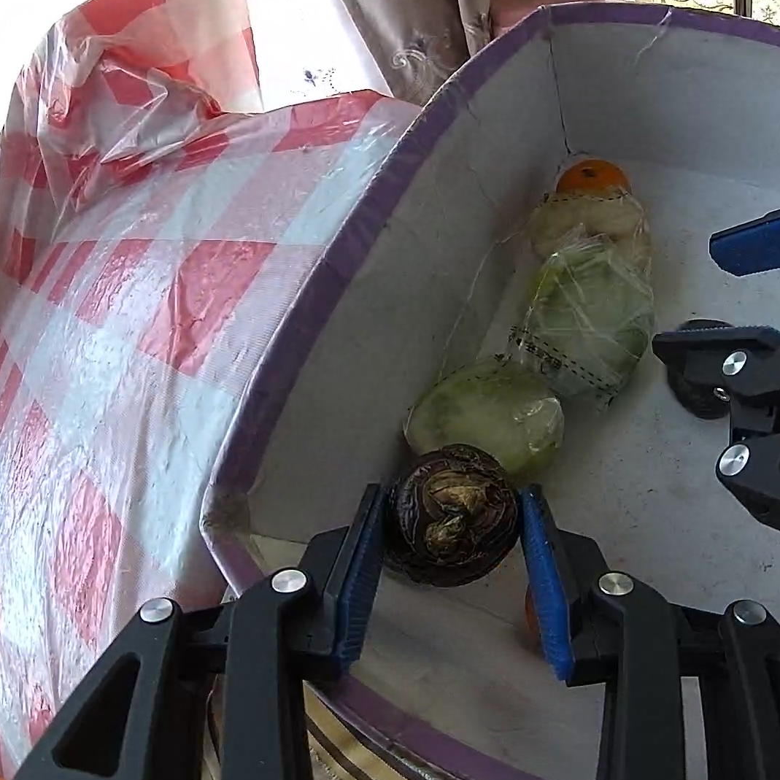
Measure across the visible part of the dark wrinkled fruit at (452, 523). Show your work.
Actual span ≈ 3.9 cm
Opposite edges: (452, 444), (452, 587)
Apparent span = 587 - 444 = 143 px
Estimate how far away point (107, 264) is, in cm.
20.8
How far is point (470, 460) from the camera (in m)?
0.121
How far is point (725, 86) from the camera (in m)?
0.186
